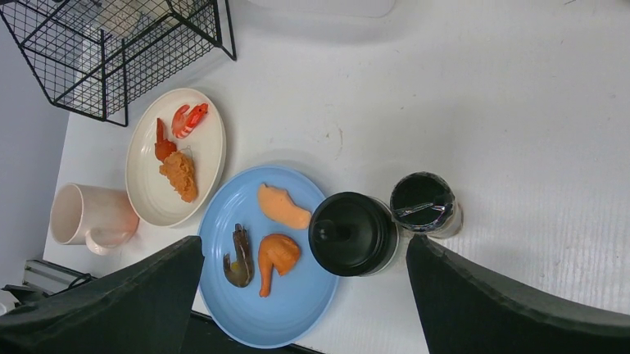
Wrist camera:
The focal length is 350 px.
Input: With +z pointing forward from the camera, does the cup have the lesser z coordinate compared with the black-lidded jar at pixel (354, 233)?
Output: no
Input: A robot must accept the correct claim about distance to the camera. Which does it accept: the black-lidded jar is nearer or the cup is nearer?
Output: the black-lidded jar is nearer
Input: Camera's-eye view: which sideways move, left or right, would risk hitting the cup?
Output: left
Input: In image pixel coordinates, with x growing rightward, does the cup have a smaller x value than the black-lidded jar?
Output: yes
